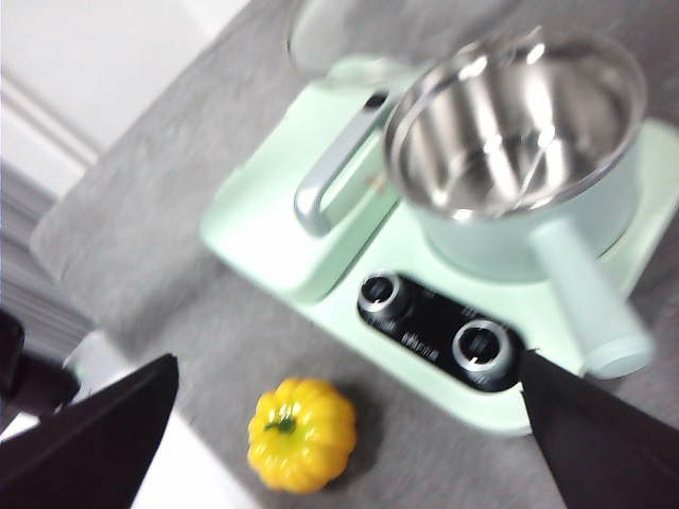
Is the pumpkin left or right of the gripper, and by how much? (Unit: m)
0.033 m to the left or so.
Is the steamer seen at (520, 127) left or right of the gripper, and by how much? (Unit: m)
0.114 m to the right or so.
With 0.08 m more along my pointing direction, would I still be short of the pumpkin? (yes/no)
Yes
